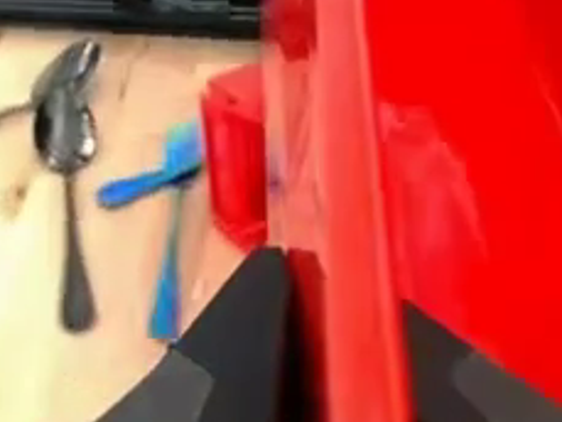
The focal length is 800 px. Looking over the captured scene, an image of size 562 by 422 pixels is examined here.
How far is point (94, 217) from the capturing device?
505 millimetres

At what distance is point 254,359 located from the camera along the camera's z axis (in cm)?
7.4

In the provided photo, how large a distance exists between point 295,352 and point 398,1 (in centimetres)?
17.5

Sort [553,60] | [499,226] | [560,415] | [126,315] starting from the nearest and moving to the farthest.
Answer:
[560,415], [499,226], [553,60], [126,315]

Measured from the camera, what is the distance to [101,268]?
474mm

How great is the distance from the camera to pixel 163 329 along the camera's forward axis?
1.437 ft

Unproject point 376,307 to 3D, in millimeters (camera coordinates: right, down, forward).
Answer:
(8, 8, 72)

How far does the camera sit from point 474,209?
0.635 feet

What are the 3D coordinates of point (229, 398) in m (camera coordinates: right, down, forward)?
(-0.004, 0.015, 0.067)

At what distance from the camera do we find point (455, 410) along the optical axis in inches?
2.62

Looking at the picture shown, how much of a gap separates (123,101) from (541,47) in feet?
1.376

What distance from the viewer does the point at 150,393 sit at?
6.7 cm

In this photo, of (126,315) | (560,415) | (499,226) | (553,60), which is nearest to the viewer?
(560,415)

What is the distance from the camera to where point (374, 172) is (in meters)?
0.079

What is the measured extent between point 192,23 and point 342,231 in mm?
606

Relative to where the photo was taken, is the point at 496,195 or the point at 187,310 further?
the point at 187,310

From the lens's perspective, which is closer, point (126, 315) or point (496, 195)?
point (496, 195)

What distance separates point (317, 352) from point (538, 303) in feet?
0.382

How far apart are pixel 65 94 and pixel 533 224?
1.396 feet

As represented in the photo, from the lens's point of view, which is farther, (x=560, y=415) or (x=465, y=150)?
(x=465, y=150)

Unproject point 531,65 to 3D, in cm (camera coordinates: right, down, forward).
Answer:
(7.0, -4.1, 22.6)

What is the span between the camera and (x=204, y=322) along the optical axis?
0.269 feet

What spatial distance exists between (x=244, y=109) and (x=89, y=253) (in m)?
0.134
